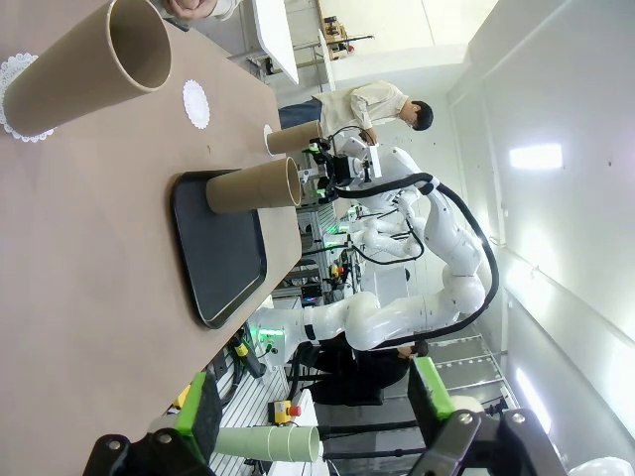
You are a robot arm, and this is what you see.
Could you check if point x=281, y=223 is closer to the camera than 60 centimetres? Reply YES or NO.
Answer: NO
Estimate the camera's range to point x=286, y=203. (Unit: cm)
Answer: 59.7 centimetres
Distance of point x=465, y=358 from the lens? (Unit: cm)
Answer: 452.8 centimetres
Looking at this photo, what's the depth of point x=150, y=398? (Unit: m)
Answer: 0.397 metres
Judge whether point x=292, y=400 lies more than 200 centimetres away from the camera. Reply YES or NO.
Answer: NO
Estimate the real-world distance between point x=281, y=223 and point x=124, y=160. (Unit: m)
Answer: 0.658 metres
